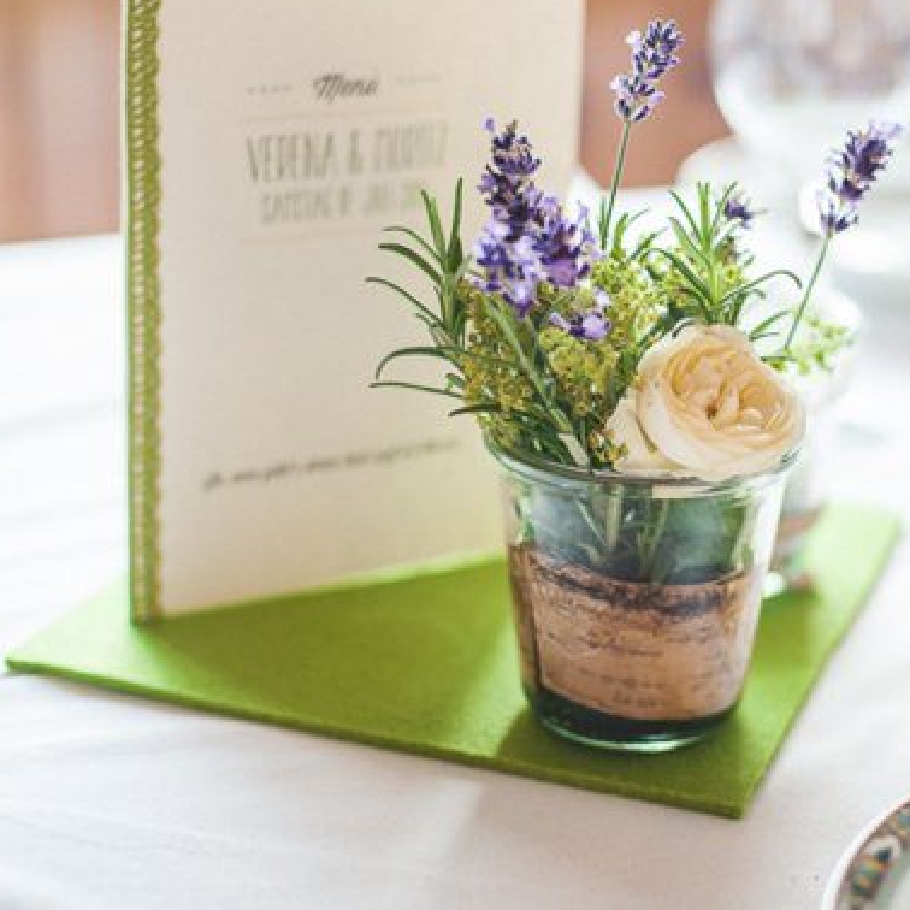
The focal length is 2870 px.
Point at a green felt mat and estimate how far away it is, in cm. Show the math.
Position in the image: (463, 665)
Opposite edges: (8, 658), (817, 672)
Apparent span = √((817 − 8)² + (672 − 658)²) = 809 px
Real span ≈ 24.2 cm
Depth = focal length × real span / apparent span = 2870 × 24.2 / 809 = 85.9 cm
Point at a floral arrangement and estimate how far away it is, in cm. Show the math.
Position in the image: (622, 306)
Opposite edges: (376, 282), (810, 297)
Apparent span = √((810 − 376)² + (297 − 282)²) = 434 px
Real span ≈ 11.7 cm
Depth = focal length × real span / apparent span = 2870 × 11.7 / 434 = 77.4 cm
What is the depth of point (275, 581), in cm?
90.4
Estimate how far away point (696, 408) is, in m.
0.757
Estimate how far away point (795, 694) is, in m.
0.857
